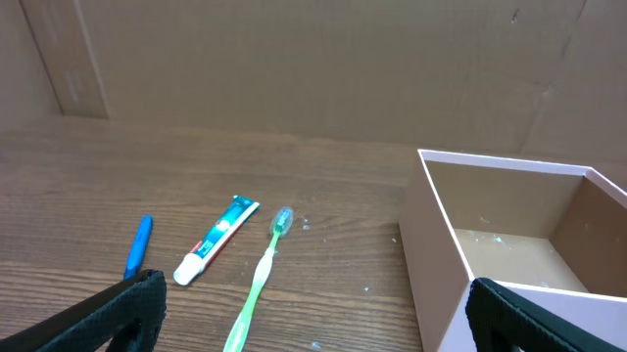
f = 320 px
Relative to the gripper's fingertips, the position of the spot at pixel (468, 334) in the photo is lower.
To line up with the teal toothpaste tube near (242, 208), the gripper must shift left.
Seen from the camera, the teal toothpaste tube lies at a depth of 15.4 inches.
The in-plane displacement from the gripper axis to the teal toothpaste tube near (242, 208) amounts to 3.5 inches to the left and 5.3 inches down.
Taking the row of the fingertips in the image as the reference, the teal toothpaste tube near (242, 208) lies above it.
